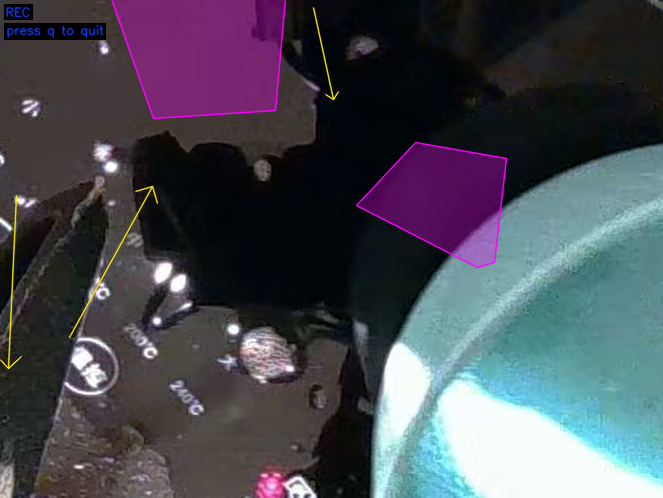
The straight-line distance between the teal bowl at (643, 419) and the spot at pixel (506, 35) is 7.9cm.
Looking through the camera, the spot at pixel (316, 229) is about 15.6cm away.
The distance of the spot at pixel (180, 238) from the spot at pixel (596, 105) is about 8.3cm.
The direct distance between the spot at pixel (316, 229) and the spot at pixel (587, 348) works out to 5.7cm.
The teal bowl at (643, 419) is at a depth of 15.7cm.
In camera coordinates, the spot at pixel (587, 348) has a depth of 15.3cm.
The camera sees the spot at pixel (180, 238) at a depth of 15.7cm.
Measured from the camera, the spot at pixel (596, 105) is 14.8cm away.
